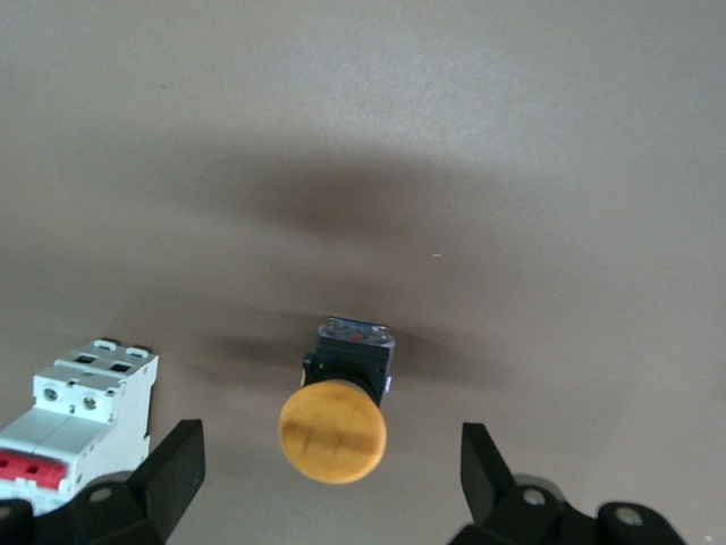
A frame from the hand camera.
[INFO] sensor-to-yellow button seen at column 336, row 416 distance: 15 cm
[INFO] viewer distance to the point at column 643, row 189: 20 cm
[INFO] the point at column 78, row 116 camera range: 20 cm
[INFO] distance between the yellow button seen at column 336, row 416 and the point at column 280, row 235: 10 cm
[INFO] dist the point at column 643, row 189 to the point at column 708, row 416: 13 cm
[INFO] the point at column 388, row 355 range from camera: 20 cm
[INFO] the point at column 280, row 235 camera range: 21 cm
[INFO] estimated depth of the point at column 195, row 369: 24 cm
